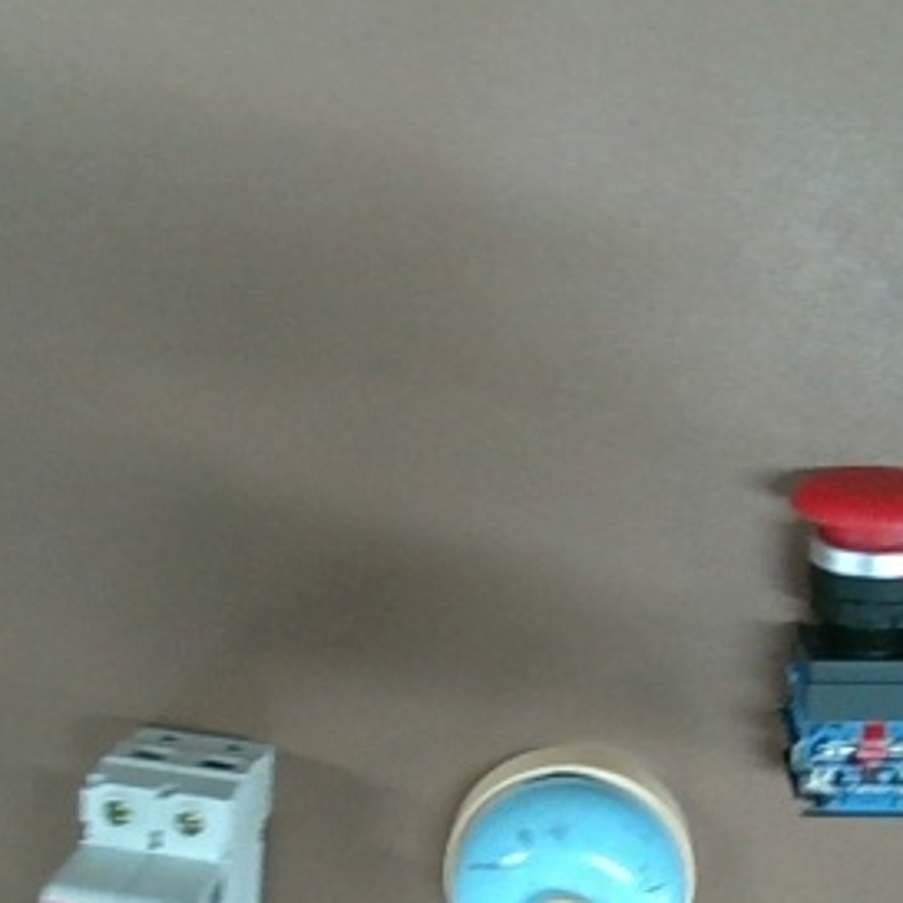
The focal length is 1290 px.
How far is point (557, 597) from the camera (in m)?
0.322
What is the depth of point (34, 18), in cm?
29.4
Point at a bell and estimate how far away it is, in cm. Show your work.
Pixel: (567, 878)
Edge pixels: (444, 878), (696, 878)
Span in the image = 696 - 444 = 252 px
Physical span ≈ 6.2 cm
Depth = focal length × physical span / span in the image = 1290 × 6.2 / 252 = 31.7 cm
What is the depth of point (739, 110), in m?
0.287
